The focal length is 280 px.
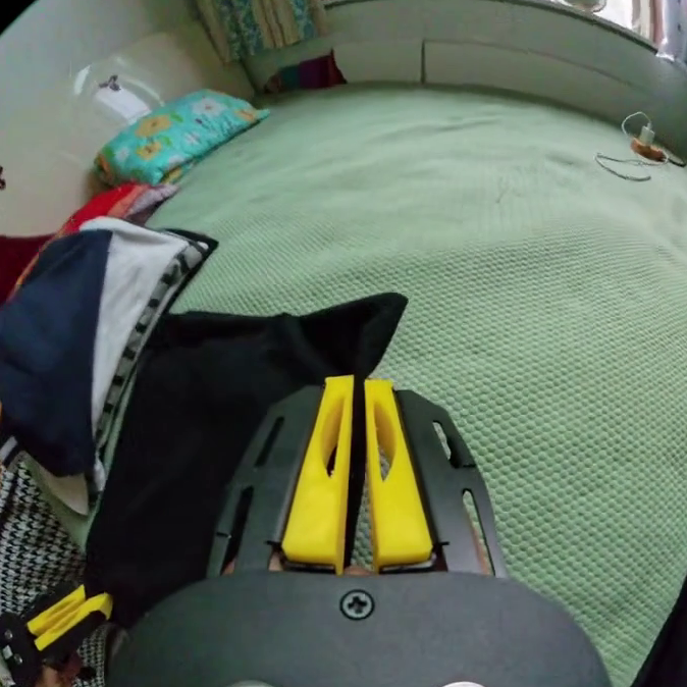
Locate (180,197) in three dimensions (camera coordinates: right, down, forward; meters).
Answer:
(-0.414, -0.382, 0.622)

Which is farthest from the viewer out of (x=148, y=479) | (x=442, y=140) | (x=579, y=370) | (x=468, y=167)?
(x=442, y=140)

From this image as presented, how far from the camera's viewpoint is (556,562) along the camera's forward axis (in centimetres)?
12.0

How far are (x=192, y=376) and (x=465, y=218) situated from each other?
0.35m

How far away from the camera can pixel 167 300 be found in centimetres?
34.4

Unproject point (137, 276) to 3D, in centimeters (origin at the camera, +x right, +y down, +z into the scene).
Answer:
(-27.8, -9.8, 32.8)

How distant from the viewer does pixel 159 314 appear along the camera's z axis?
33.6 centimetres

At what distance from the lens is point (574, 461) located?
153 mm

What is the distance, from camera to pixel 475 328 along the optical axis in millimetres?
235

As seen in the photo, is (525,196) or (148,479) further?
(525,196)

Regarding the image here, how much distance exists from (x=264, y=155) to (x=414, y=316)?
0.61 m

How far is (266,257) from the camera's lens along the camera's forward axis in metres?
0.35

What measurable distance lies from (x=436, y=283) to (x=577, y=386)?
16.0 centimetres

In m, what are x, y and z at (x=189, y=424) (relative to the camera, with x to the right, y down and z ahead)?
(-0.149, 0.072, 0.242)

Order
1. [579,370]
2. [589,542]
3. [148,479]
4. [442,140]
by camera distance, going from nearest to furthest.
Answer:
[589,542] < [579,370] < [148,479] < [442,140]

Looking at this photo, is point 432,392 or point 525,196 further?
point 525,196

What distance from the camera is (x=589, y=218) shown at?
0.930 feet

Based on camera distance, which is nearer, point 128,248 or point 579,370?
point 579,370

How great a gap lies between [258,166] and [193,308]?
1.365 ft

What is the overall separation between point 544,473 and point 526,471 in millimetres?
15

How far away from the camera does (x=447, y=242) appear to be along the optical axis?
295 millimetres

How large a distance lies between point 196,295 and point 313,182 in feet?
0.85

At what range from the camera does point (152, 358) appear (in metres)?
0.30
